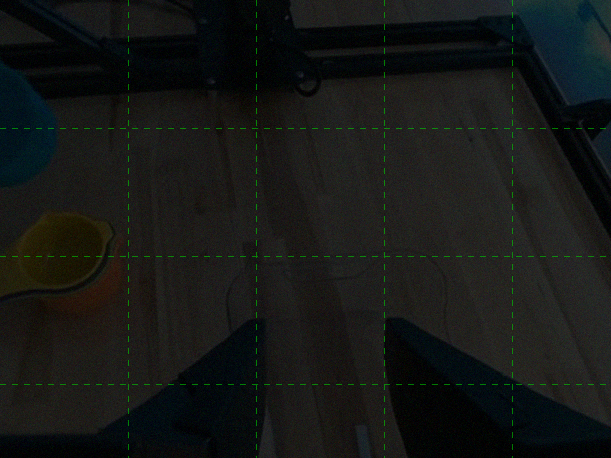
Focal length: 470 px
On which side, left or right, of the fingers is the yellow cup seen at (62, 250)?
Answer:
left
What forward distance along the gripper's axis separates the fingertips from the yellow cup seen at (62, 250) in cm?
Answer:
29cm
